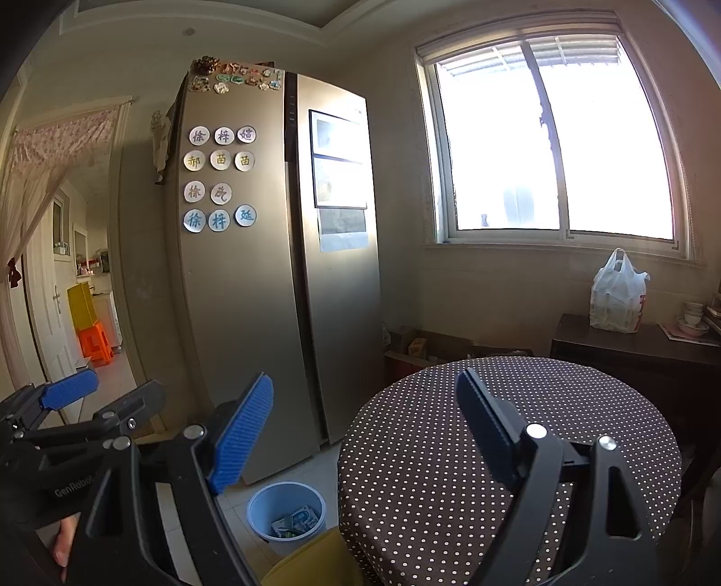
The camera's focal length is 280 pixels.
- camera-to-point at 531,198 distance (mm): 1235
- nearer to lens (the point at 509,318 / the point at 399,460): point at 399,460
- the point at 298,194 distance from lens (mm): 1024
